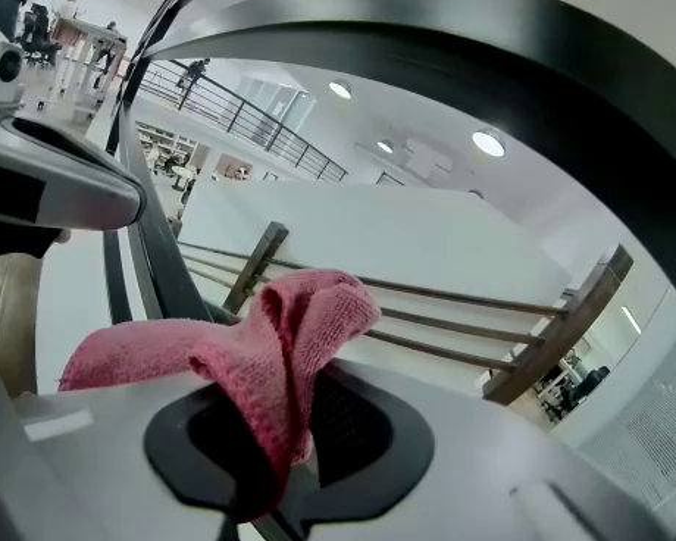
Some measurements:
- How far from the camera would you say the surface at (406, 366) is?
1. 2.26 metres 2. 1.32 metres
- 2
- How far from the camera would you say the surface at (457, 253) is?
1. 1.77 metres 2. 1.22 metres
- 2
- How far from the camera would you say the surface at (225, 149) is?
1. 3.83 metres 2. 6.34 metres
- 1
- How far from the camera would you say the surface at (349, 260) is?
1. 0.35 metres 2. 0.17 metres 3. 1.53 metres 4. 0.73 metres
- 3
